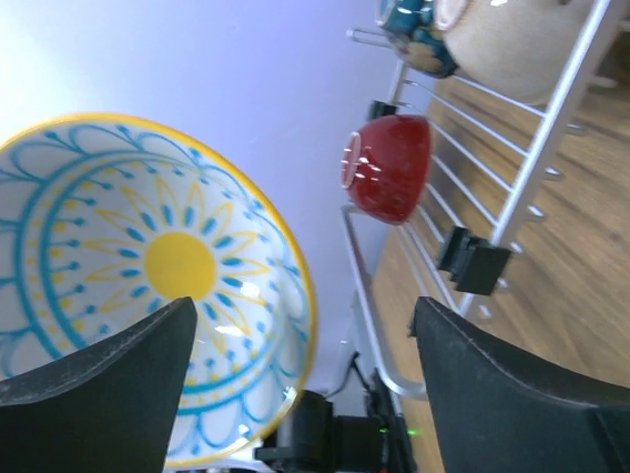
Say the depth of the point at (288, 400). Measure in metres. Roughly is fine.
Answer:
0.15 metres
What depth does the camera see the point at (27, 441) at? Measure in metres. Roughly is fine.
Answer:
0.06 metres
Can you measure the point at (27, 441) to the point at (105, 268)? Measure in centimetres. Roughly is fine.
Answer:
12 centimetres
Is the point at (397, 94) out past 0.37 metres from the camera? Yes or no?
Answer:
yes
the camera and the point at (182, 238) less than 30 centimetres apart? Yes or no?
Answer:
yes
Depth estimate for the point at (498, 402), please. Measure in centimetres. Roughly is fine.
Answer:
8 centimetres
